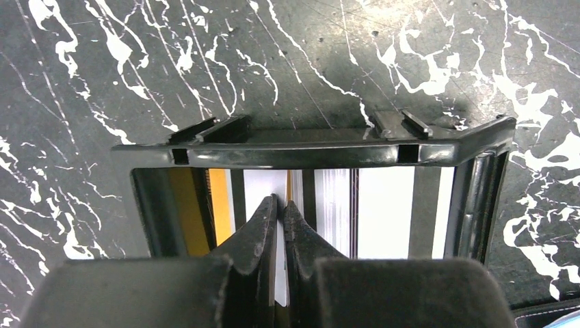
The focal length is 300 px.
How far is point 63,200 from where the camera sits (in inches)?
9.79

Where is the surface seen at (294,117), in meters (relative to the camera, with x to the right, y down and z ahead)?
(0.006, -0.031, 0.187)

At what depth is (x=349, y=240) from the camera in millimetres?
176

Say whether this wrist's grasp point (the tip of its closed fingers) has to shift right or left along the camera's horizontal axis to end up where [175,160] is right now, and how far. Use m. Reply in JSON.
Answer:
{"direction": "left", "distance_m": 0.043}

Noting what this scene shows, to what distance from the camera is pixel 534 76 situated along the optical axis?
0.15m

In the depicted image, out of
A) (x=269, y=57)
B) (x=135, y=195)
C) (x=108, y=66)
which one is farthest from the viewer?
(x=108, y=66)

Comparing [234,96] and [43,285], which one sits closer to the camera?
[43,285]

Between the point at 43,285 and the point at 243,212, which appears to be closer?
the point at 43,285

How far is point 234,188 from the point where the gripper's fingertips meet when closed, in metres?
0.04

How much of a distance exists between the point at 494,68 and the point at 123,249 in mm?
297

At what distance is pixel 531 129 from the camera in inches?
6.40

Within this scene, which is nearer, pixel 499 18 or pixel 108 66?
pixel 499 18

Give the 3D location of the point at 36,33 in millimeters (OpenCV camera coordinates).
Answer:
(-173, -93, 204)

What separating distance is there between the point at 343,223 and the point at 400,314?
0.15 m

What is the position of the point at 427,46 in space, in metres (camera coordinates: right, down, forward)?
(0.078, -0.066, 0.160)

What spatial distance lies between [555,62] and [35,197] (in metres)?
0.38

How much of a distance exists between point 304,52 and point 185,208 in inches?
4.53

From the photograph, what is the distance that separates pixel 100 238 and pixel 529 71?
0.33m

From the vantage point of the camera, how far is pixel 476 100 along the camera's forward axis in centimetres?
16.3

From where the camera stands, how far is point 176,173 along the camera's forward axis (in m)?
0.16

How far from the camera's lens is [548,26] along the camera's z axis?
14.6 cm

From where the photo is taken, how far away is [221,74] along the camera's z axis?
0.613ft

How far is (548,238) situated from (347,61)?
16.5 cm

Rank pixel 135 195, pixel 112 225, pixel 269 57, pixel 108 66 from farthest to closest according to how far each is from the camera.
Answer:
pixel 112 225 > pixel 108 66 > pixel 269 57 > pixel 135 195

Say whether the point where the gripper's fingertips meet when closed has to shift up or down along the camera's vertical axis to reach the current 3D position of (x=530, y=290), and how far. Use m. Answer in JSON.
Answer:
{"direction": "down", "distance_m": 0.064}

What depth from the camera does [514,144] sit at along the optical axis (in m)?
0.17

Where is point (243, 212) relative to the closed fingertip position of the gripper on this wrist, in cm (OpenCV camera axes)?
(-2.3, 1.1, 3.7)
